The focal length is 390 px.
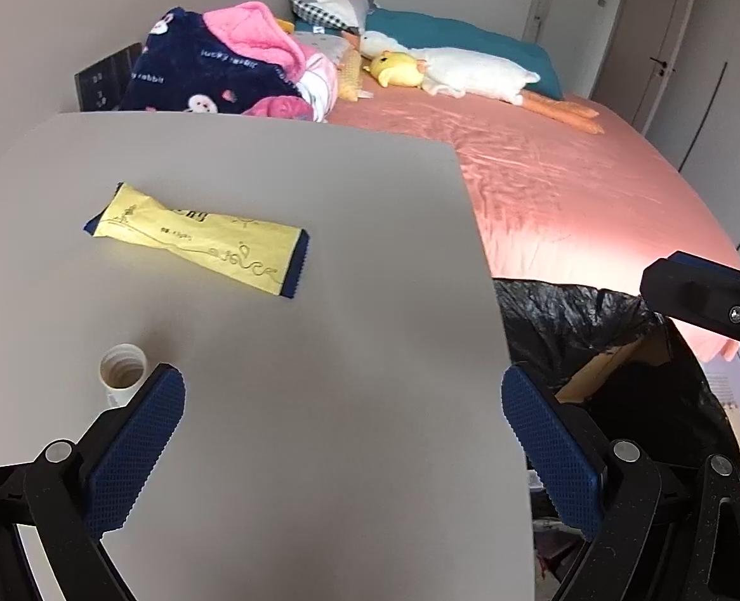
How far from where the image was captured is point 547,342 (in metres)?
0.436

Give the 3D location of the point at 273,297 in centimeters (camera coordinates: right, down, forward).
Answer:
(-5.5, -0.1, 21.7)

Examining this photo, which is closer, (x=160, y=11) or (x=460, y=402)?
(x=460, y=402)

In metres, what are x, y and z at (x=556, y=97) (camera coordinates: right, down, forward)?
(0.924, -0.957, 1.565)

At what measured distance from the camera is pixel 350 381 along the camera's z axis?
0.192 m

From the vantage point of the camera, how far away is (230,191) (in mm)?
275

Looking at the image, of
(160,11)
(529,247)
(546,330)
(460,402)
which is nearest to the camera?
(460,402)

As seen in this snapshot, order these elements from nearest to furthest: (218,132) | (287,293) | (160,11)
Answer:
(287,293) < (218,132) < (160,11)

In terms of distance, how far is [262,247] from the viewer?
0.222 metres

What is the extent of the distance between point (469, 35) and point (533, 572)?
1.951 metres

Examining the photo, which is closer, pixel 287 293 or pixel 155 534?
pixel 155 534

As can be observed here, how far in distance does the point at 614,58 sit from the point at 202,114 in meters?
3.385

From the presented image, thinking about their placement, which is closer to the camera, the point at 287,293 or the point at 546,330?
the point at 287,293

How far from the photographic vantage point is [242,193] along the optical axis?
275 millimetres

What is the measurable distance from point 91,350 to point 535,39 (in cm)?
439.7

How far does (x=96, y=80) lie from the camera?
385 millimetres

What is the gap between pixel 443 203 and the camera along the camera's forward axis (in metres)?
0.308

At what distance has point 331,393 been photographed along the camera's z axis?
0.186 metres

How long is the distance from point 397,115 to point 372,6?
1085 millimetres

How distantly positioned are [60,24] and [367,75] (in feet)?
4.019

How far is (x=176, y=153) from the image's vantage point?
0.985ft

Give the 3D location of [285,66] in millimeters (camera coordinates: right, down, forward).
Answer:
(-120, -337, 486)

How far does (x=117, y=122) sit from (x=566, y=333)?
1.847 ft
